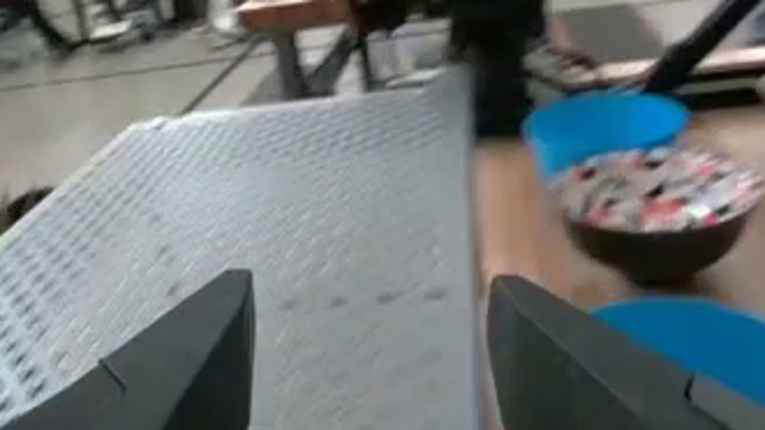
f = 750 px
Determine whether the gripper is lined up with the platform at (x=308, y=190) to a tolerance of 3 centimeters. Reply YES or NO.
NO
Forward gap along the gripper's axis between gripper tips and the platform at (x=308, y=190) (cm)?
23.0 centimeters
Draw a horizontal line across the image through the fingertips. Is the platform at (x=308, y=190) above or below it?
above
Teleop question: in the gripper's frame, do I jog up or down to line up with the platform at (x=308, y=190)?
down
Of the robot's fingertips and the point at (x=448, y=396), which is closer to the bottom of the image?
the point at (x=448, y=396)
